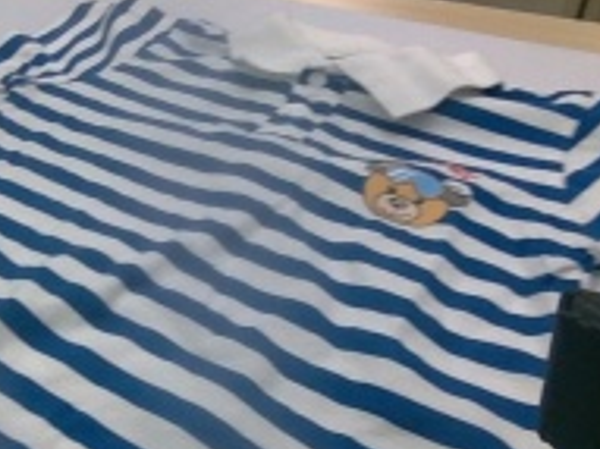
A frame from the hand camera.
[request] What depth would a depth sensor at the camera report for the spot at pixel (582, 441) (centimeters)? Format: JSON
[reply] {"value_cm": 9}
[request] Which is farther out, the spot at pixel (17, 20) or the spot at pixel (155, 444)? Format: JSON
[reply] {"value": "spot at pixel (17, 20)"}
[request] farther from camera: the spot at pixel (155, 237) or the spot at pixel (453, 416)? Format: JSON
[reply] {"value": "spot at pixel (155, 237)"}
